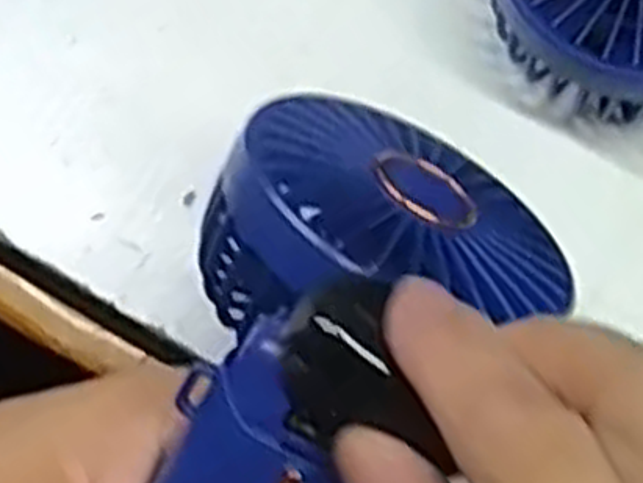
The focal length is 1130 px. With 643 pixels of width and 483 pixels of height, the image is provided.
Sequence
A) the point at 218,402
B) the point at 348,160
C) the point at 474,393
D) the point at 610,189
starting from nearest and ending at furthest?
1. the point at 474,393
2. the point at 218,402
3. the point at 348,160
4. the point at 610,189

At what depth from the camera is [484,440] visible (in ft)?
0.56

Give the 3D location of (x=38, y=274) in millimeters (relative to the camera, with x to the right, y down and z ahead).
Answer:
(-86, 10, 353)

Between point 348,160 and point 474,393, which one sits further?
point 348,160

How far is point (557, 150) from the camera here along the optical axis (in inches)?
13.74

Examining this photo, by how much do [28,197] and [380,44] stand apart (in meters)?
0.12

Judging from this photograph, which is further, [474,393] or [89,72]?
[89,72]

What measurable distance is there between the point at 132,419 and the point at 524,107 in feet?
0.58

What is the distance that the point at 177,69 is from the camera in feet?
1.20

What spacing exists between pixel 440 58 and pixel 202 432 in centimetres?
18.2

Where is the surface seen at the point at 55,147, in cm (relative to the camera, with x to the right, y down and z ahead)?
(-8.3, -3.0, 36.1)

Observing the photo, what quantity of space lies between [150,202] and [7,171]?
4.7cm

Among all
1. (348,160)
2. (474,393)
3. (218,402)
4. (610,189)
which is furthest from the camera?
(610,189)

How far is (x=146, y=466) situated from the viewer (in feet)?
0.75

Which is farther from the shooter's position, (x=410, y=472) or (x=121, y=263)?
(x=121, y=263)

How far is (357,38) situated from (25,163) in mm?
112

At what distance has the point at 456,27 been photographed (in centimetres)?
36.6

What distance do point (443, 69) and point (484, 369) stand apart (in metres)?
0.20

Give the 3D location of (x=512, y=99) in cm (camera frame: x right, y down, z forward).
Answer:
(6.1, -4.5, 35.6)

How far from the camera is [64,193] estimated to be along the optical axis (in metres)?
0.36

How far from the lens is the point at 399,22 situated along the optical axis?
367 millimetres

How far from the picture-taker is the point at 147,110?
0.36m

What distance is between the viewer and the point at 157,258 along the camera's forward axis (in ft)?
1.14
